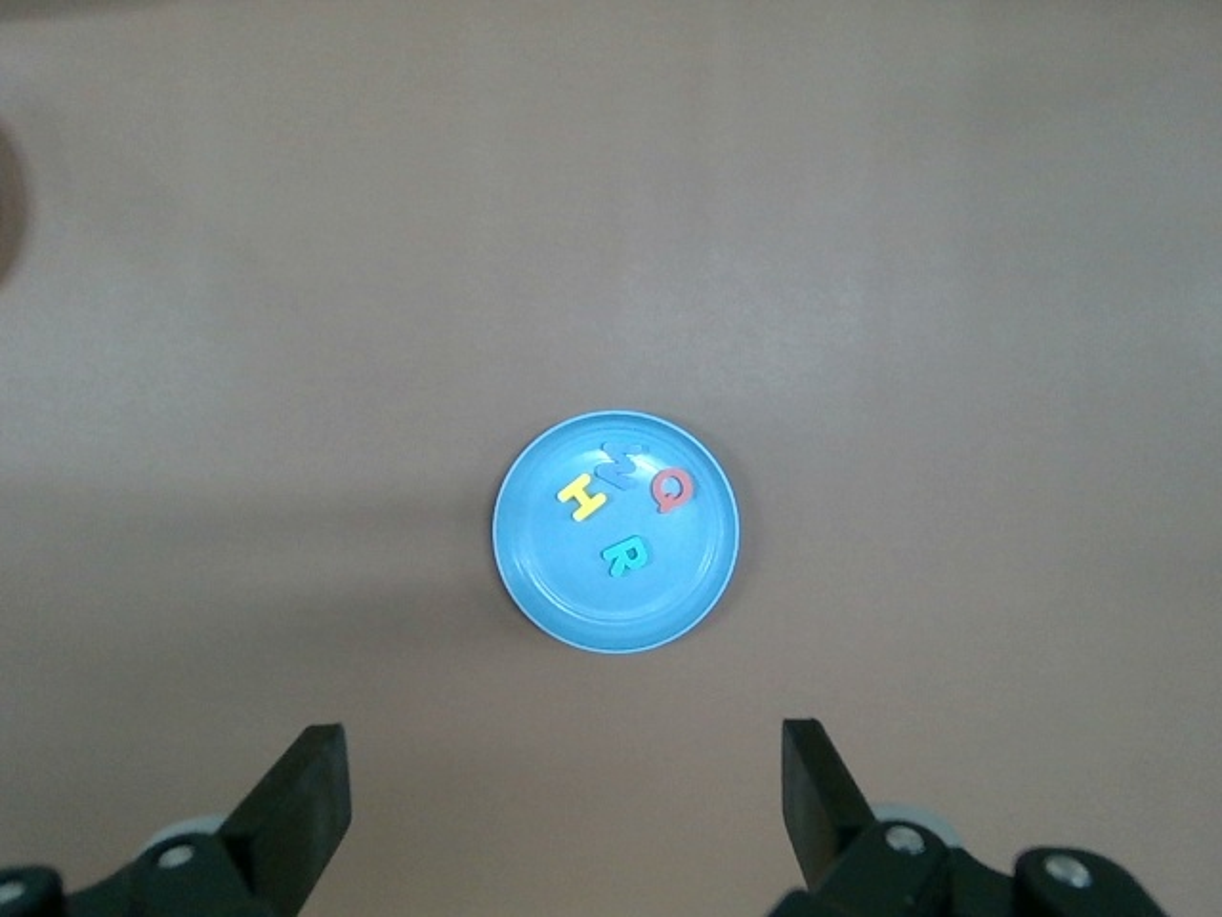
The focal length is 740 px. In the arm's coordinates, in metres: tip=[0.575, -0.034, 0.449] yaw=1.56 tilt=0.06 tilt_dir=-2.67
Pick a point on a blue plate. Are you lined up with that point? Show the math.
Blue plate: pixel (617, 514)
Spot straight below the gripper: (611, 498)
Error right in the image ≈ 0.004 m
Error up in the image ≈ -0.014 m
Image right, in the arm's axes = (cos(yaw), sin(yaw)) = (cos(1.56), sin(1.56)) = (0.011, 1.000)
Image up, in the arm's axes = (-sin(yaw), cos(yaw)) = (-1.000, 0.011)
Move = error right * image right + error up * image up = 0.004 * (0.011, 1.000) + (-0.014) * (-1.000, 0.011) = (0.014, 0.004) m
Goal = tip + move = (0.575, -0.034) + (0.014, 0.004) = (0.589, -0.030) m
Distance to move = sqrt(0.014^2 + 0.004^2) = 0.015 m
Lined up (within 0.02 m)? 0.015 < 0.02, so yes
